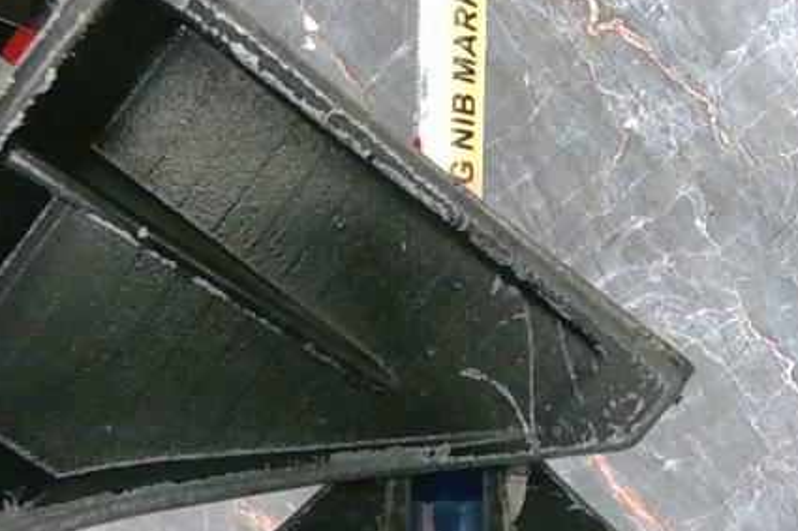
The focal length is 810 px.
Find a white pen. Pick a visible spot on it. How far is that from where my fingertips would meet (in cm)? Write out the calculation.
Where the fingertips would meet: at (452, 410), depth ≈ 14.9 cm
White pen: at (451, 44), depth ≈ 12.5 cm
Ahead = object depth − fingertip depth = 12.5 − 14.9 = -2.4 cm
Right of the fingertips ≈ 0.0 cm
Down from the fingertips ≈ -5.9 cm
Straight-line distance = √(ahead² + right² + down²) = √((-2.4)² + 0.0² + (-5.9)²) = 6.4 cm
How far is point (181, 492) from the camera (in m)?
0.095
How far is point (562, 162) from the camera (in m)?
0.290
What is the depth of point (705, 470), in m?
0.321
